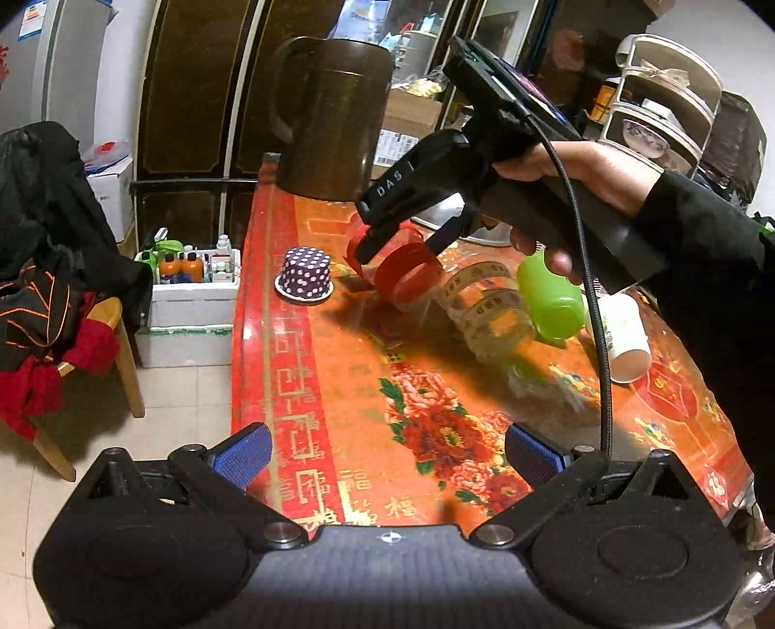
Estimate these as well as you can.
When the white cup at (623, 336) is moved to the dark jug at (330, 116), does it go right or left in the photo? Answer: left
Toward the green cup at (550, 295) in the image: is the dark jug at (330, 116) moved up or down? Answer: down
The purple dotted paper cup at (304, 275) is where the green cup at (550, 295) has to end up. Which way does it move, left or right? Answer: left
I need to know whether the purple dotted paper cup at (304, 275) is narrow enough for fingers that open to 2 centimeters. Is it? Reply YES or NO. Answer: NO.
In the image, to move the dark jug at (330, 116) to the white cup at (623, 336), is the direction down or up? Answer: down
